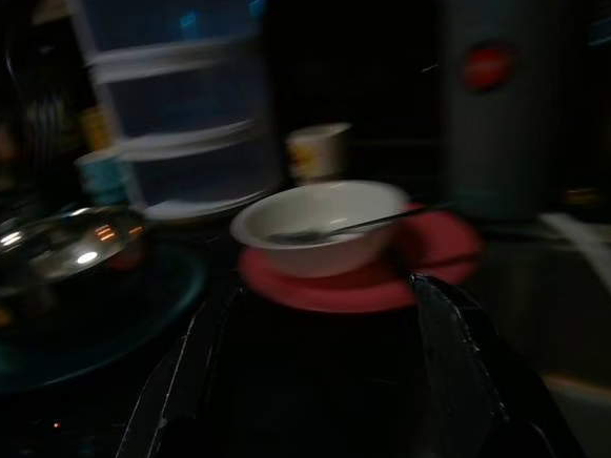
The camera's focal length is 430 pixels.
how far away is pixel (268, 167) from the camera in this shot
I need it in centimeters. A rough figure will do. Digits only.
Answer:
58
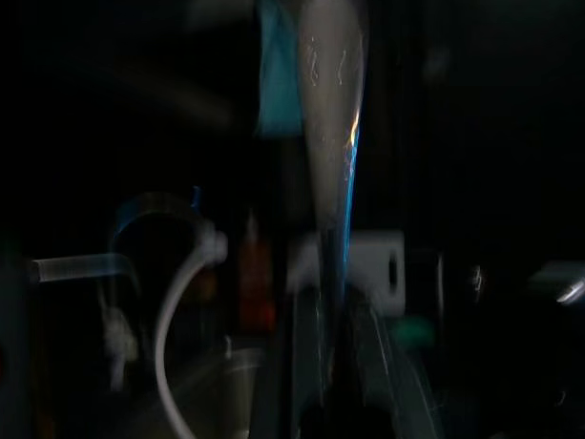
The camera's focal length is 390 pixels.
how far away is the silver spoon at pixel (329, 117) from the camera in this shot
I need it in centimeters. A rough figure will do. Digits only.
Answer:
10
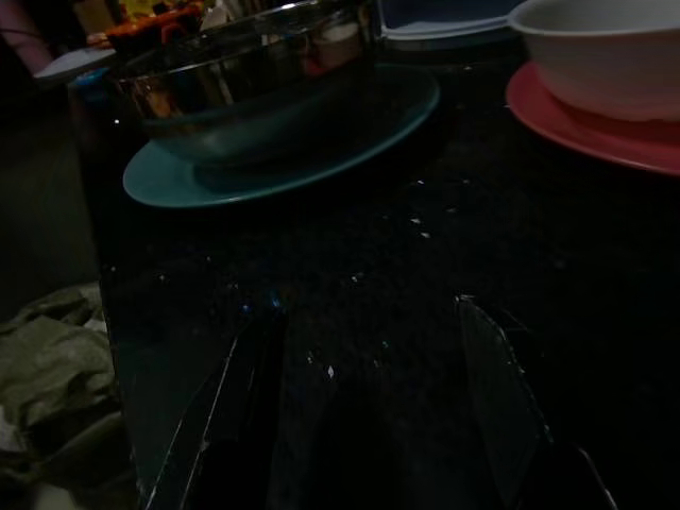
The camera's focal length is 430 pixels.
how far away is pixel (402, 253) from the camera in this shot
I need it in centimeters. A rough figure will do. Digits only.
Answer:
18
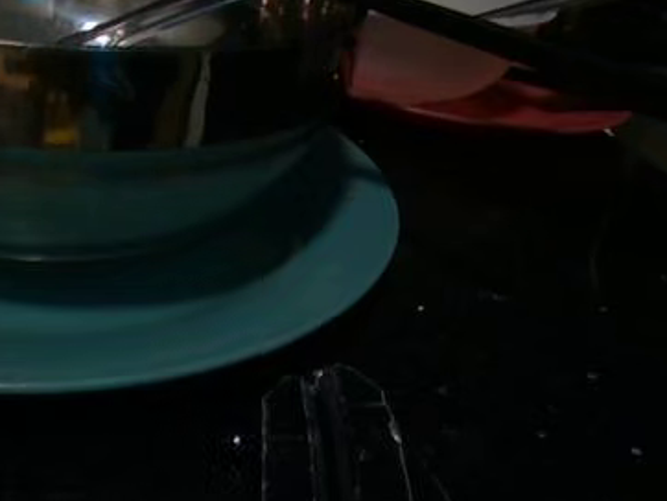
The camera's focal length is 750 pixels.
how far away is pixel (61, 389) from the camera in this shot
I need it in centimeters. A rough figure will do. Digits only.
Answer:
15
